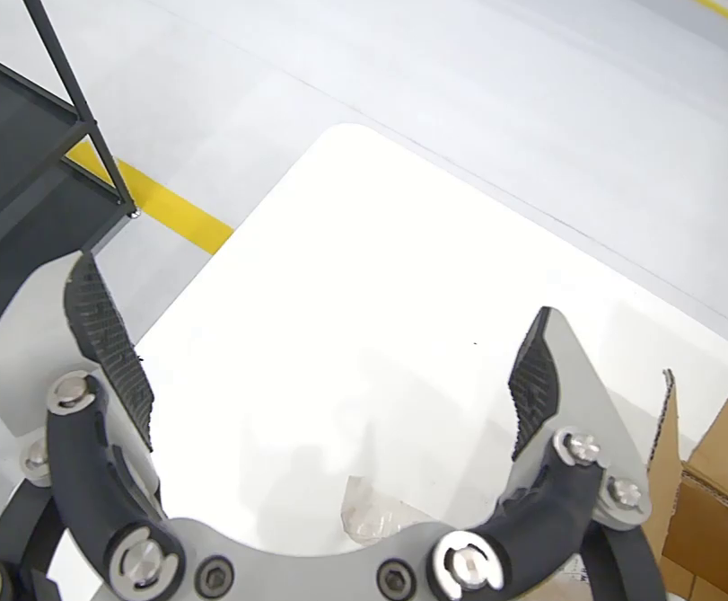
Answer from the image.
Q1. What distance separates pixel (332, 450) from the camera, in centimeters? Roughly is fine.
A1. 41 centimeters.

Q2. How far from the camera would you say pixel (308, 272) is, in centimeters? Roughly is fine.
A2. It's roughly 47 centimeters from the lens.

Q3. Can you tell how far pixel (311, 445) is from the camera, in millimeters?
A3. It's 405 millimeters away.

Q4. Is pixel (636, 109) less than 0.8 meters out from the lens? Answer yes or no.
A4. no

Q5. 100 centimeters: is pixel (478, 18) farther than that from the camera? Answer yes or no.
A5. yes

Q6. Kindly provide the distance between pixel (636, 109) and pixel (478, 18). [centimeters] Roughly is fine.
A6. Roughly 68 centimeters.

